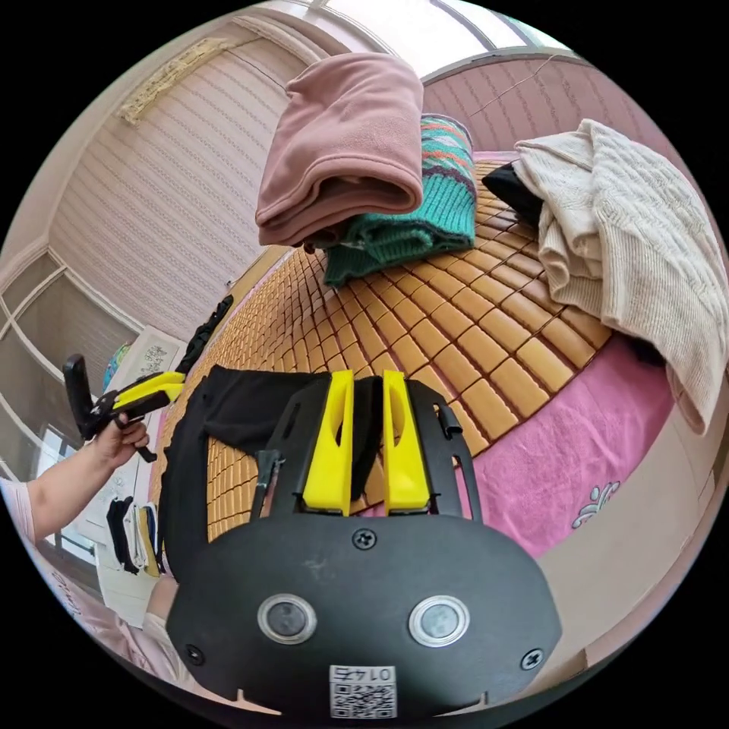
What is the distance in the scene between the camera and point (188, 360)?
98.9 cm

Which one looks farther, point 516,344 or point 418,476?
point 516,344

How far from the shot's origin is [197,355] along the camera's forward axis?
100.8 cm

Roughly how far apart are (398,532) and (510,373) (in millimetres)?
121

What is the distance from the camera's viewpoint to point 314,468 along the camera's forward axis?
0.221ft

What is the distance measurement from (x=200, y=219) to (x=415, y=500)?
6.386 ft

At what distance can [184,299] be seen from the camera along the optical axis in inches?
55.65

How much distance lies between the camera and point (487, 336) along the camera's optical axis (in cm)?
14.1

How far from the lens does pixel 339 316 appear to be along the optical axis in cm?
27.6

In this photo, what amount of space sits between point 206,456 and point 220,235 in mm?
1653

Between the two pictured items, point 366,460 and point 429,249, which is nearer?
point 366,460

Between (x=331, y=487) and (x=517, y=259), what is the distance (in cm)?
22.7

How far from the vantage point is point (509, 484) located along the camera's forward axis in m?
0.093

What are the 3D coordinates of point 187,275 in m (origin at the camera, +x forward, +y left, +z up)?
(1.299, 1.443, 0.787)

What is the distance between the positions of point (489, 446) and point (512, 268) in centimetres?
15.5

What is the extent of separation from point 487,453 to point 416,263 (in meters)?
0.216

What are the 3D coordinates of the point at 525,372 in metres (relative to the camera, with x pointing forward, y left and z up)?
(0.113, -0.104, -0.001)

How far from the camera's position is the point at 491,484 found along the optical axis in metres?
0.099

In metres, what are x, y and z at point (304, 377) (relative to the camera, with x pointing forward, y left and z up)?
(0.252, 0.071, -0.008)

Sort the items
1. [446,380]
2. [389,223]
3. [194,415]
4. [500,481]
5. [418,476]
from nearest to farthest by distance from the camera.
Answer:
[418,476]
[500,481]
[446,380]
[389,223]
[194,415]

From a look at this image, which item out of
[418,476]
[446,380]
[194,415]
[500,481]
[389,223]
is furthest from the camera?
[194,415]

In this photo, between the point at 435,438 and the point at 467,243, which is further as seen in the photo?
the point at 467,243

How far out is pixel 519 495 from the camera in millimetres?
87
